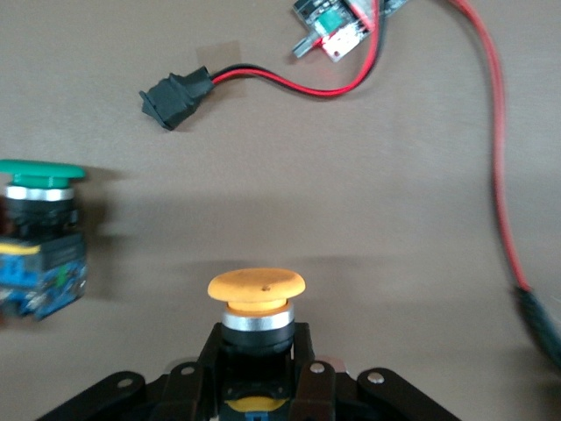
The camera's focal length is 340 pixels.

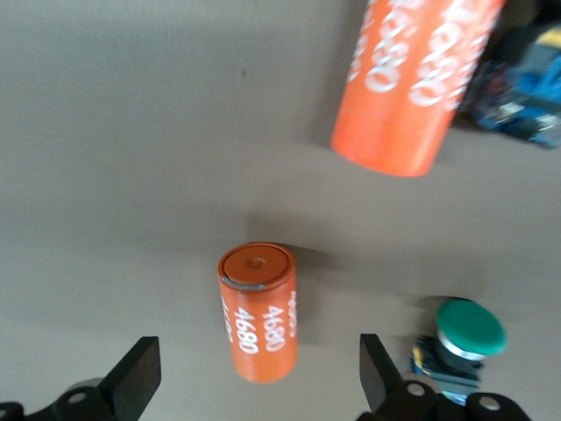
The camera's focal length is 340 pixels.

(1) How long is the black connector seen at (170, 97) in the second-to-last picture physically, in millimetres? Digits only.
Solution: 36
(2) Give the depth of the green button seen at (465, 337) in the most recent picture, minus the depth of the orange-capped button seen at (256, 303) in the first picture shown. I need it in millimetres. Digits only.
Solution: 67
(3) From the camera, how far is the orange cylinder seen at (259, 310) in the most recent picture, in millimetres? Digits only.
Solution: 188
